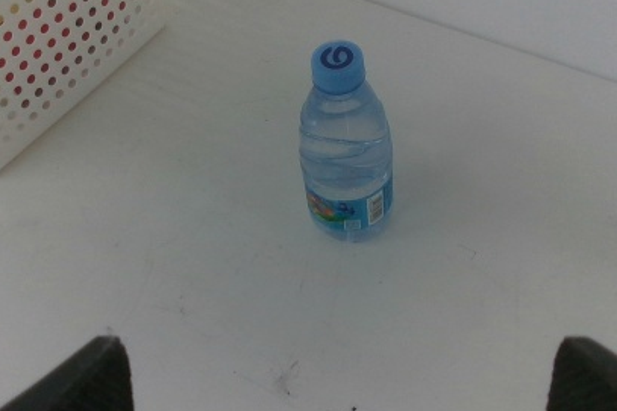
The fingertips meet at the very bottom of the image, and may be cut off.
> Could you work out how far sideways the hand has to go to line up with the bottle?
right 2.0 cm
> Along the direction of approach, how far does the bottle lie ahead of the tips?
about 32.6 cm
